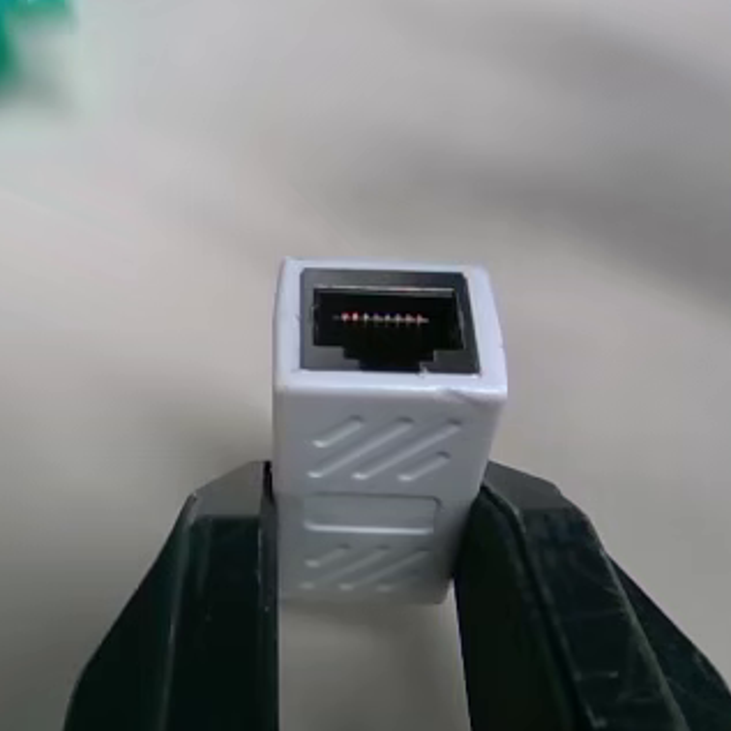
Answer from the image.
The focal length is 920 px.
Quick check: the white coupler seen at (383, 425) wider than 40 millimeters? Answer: No
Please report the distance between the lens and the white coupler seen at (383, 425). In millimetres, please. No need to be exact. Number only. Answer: 82
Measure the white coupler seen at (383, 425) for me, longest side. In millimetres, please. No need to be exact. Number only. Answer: 35
